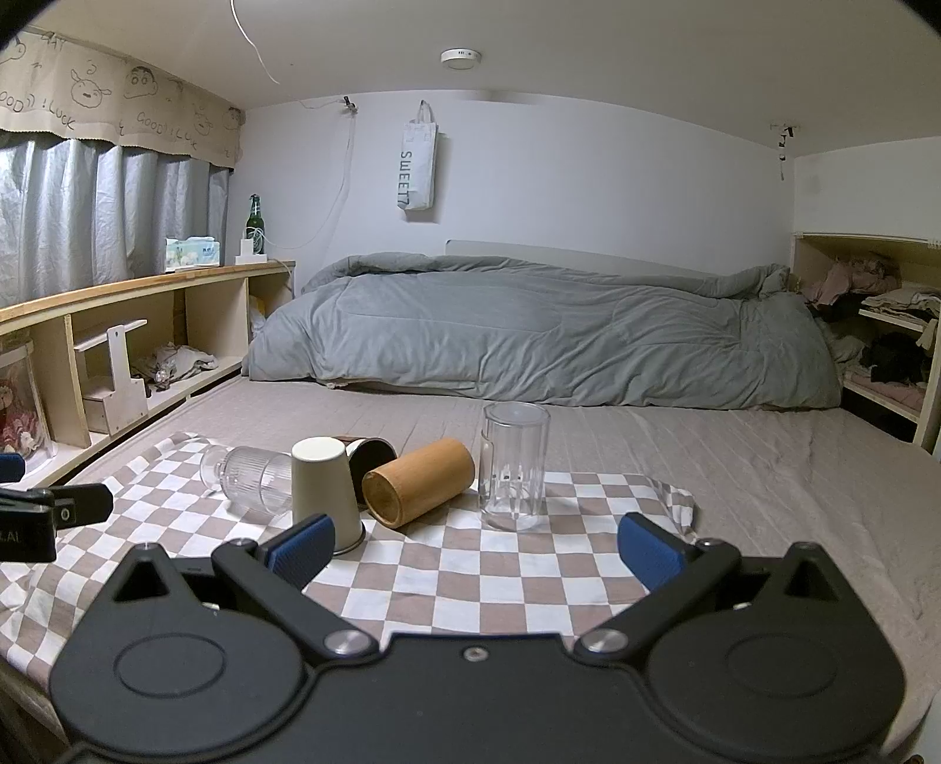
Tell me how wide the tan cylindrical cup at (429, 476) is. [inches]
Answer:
Approximately 2.6 in.
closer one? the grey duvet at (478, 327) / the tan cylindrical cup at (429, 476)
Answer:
That's the tan cylindrical cup.
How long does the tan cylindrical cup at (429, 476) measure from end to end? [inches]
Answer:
close to 5.2 in
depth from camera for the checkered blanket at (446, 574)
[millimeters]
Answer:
It's roughly 390 mm from the lens.
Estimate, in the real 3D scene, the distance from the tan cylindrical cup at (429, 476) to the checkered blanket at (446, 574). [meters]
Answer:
Best guess: 0.113 m.
